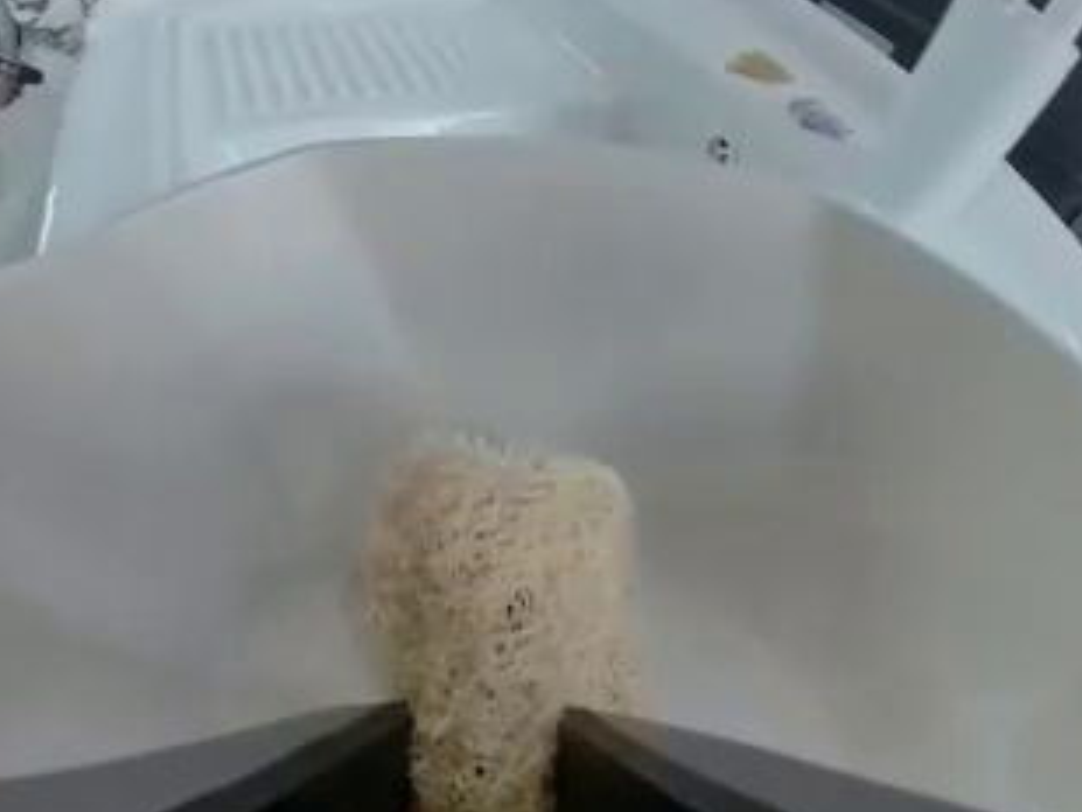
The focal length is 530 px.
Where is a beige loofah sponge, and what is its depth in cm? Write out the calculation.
Position in the image: (495, 551)
Edge pixels: (392, 663), (633, 658)
Span in pixels = √((633 - 392)² + (663 - 658)²) = 241 px
Actual span ≈ 4.9 cm
Distance from the camera = focal length · actual span / span in pixels = 530 · 4.9 / 241 = 10.8 cm
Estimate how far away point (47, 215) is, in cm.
18.1
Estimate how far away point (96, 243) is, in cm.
9.5
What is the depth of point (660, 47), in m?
0.283
